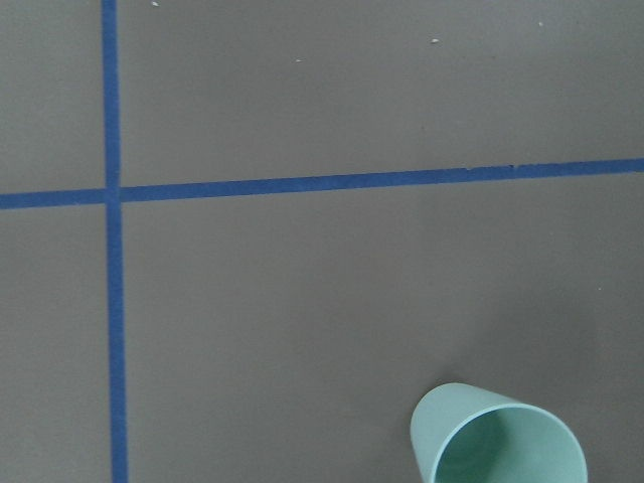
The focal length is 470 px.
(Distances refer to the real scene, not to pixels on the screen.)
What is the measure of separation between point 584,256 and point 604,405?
0.334ft

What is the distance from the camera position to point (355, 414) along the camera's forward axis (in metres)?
0.307

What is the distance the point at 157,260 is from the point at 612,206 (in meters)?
0.310

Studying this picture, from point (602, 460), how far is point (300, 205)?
26.6 cm

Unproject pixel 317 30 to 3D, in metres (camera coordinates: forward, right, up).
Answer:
(0.316, -0.003, 0.144)

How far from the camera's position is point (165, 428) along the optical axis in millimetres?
300

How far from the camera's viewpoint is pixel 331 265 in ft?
1.018

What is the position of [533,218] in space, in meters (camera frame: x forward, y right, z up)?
(0.319, 0.144, 0.017)

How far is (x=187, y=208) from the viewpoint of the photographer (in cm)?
30.7

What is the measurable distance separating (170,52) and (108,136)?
0.069 m

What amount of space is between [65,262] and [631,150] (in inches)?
15.33

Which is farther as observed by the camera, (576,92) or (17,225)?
(576,92)

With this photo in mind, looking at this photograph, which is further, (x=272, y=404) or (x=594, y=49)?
(x=594, y=49)

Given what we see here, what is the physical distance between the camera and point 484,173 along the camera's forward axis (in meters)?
0.318

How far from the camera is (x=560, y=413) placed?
315 mm

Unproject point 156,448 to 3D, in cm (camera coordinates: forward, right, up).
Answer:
(29.9, -10.6, -13.2)

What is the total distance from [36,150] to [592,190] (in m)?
0.374

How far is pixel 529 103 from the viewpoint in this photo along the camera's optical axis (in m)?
0.322

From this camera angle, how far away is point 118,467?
298mm

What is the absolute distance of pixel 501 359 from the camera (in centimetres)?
31.3

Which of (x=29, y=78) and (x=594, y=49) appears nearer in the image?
(x=29, y=78)
